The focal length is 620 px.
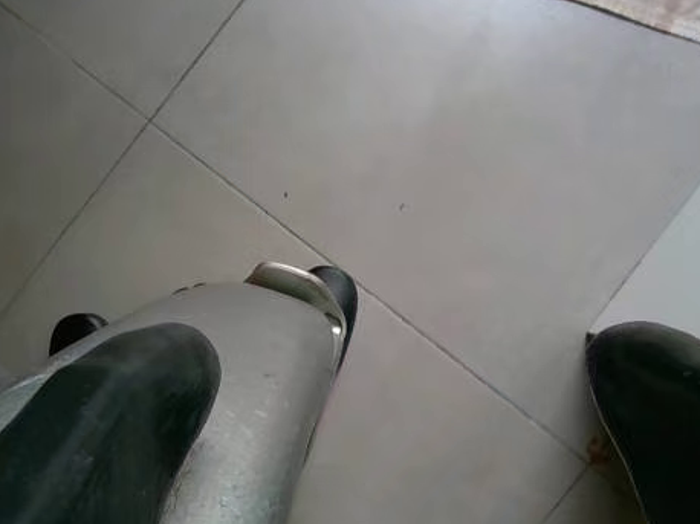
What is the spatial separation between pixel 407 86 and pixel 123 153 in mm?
307

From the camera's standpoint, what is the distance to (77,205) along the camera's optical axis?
666 millimetres

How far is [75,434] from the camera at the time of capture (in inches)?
2.54

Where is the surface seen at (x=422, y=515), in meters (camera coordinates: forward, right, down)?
(0.631, 0.075, 0.263)

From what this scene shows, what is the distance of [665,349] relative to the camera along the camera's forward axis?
0.273 ft

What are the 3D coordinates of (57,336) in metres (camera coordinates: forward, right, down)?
(0.647, -0.304, 0.078)

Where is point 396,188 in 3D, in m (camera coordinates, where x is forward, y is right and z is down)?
(0.648, 0.049, -0.076)

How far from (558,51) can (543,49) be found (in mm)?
16

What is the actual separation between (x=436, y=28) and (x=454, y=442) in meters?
0.430

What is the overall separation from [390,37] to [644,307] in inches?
14.51

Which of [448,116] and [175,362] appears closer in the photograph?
[175,362]

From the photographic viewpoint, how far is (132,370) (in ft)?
0.256

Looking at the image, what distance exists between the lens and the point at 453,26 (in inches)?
25.50

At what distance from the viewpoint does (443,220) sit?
64.4 centimetres

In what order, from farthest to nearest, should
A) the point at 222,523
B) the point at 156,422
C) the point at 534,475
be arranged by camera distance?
the point at 534,475 → the point at 222,523 → the point at 156,422

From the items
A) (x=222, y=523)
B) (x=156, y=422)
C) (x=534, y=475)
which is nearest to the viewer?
(x=156, y=422)

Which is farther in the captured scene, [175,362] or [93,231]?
[93,231]

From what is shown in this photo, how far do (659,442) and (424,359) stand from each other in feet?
1.850

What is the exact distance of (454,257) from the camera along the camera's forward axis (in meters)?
0.643

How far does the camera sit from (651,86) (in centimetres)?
63.5

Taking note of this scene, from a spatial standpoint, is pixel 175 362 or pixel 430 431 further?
pixel 430 431

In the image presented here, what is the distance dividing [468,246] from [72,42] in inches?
18.56

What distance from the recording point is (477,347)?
64.0 centimetres
